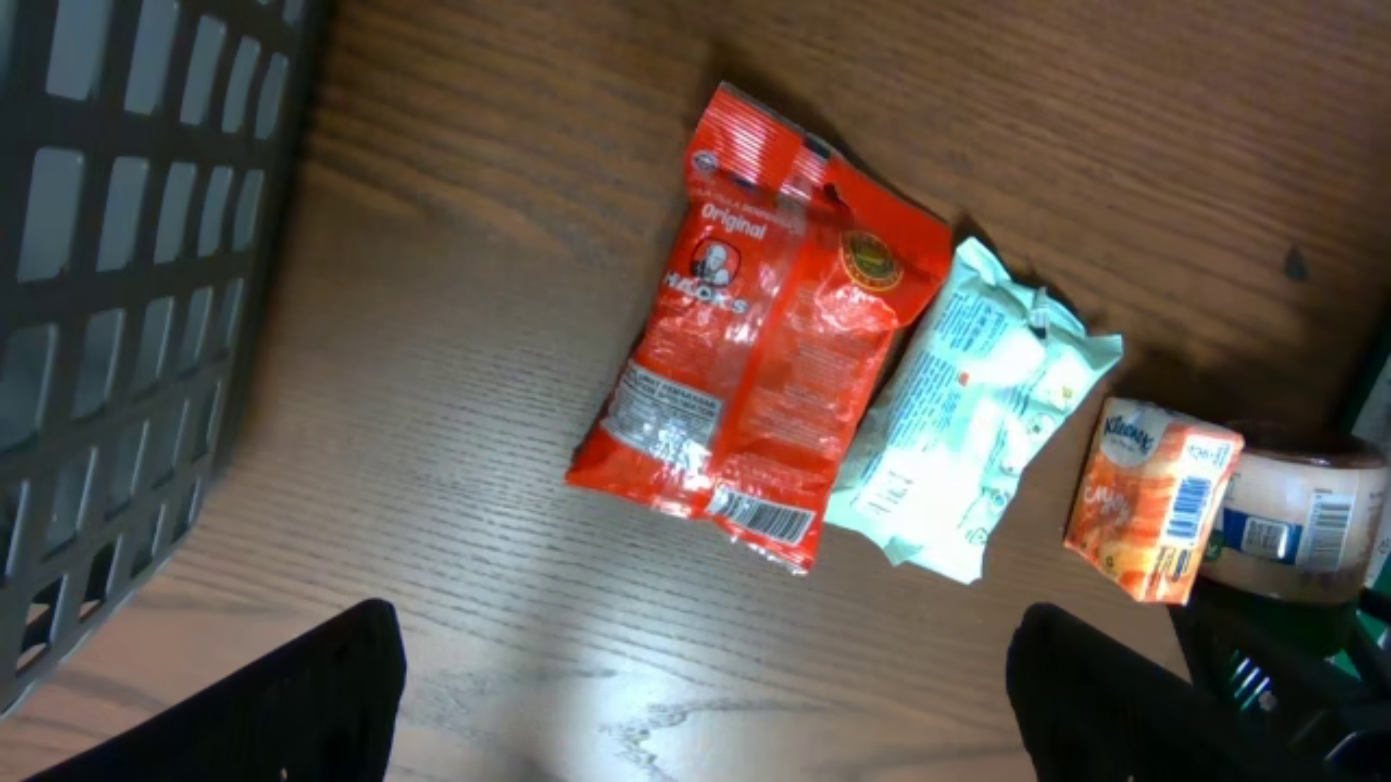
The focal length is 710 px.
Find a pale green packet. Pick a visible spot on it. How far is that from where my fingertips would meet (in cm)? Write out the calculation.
Where the fingertips would meet: pixel (692, 641), depth ≈ 9.5 cm
Pale green packet: pixel (996, 376), depth ≈ 28.4 cm
Forward = object depth − fingertip depth = 28.4 − 9.5 = 18.9 cm
Right of the fingertips ≈ 12.1 cm
Down from the fingertips ≈ -4.0 cm
Total distance = √(forward² + right² + down²) = √(18.9² + 12.1² + (-4.0)²) = 22.8 cm
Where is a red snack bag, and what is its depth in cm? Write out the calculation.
Position in the image: (809, 261)
Opposite edges: (699, 516), (839, 156)
Apparent size = √((839 − 699)² + (516 − 156)²) = 386 px
True size ≈ 15.0 cm
Distance = focal length × true size / apparent size = 710 × 15.0 / 386 = 27.6 cm
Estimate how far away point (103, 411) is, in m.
0.175
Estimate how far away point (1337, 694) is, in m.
0.225
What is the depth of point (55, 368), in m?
0.151
